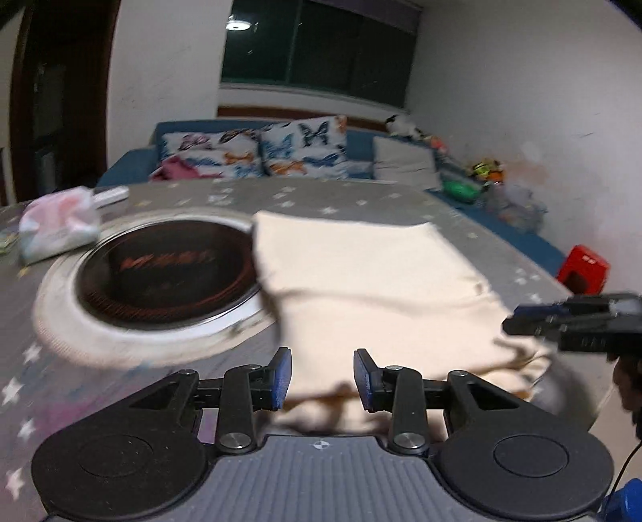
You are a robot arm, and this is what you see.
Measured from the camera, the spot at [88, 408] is 14 cm away.
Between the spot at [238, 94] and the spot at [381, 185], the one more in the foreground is the spot at [381, 185].
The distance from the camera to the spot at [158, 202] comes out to 43 cm.
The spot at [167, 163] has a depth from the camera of 133 cm.
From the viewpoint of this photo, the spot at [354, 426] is 16 cm away.
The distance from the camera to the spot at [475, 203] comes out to 203 cm.
